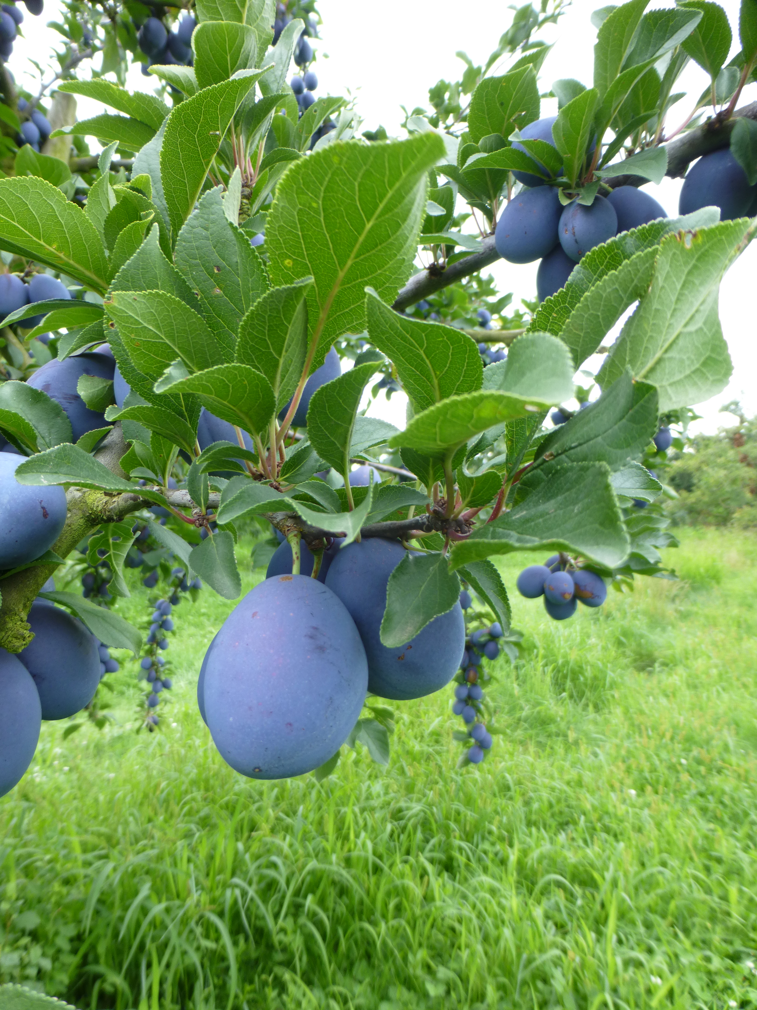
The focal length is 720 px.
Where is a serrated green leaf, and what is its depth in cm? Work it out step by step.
Position in the image: (350, 228)
Edges: (314, 368), (391, 143)
Size in the image = sqrt((391 - 314)**2 + (368 - 143)**2) = 238 px
Physical size ~ 5.2 cm
Depth = focal length * physical size / size in the image = 720 * 5.2 / 238 = 15.7 cm
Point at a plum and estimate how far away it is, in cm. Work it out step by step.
Position in the image: (284, 680)
Edges: (262, 777), (306, 577)
Size in the image = sqrt((306 - 262)**2 + (777 - 577)**2) = 205 px
Physical size ~ 5.7 cm
Depth = focal length * physical size / size in the image = 720 * 5.7 / 205 = 20.0 cm
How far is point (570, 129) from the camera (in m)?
0.256
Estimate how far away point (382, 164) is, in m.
0.142
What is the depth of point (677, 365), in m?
0.162
